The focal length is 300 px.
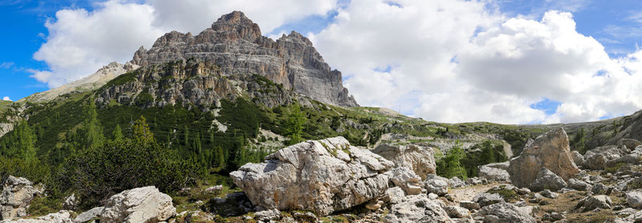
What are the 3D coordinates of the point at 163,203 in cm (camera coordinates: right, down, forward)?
(-913, 532, 1747)

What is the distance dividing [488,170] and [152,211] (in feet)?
114

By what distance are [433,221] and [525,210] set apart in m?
5.63

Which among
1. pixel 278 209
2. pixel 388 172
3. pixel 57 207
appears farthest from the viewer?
pixel 57 207

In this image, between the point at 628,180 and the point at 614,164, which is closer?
the point at 628,180

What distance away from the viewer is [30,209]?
1508 inches

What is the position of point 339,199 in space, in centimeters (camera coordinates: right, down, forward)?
(109, 529, 1816)

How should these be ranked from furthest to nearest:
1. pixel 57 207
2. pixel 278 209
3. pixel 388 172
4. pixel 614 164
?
pixel 57 207, pixel 614 164, pixel 388 172, pixel 278 209

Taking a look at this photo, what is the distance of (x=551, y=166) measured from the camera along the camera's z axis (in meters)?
25.3

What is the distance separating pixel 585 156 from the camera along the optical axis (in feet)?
112

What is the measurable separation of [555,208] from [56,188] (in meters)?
53.3

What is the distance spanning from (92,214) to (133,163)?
953 centimetres

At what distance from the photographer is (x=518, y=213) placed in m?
14.0

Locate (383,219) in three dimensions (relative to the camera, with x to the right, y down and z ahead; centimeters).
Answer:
(327, 561, 1566)

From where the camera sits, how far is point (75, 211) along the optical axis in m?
27.6

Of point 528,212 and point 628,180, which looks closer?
point 528,212

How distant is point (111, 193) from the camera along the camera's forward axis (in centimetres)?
2798

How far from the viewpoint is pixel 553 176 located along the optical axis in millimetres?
22297

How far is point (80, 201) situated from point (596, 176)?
46.5 meters

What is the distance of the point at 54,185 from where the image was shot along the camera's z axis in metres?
37.5

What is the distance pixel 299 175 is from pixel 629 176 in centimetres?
2361

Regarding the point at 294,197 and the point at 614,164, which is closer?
the point at 294,197

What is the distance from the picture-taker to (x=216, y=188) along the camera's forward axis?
1046 inches
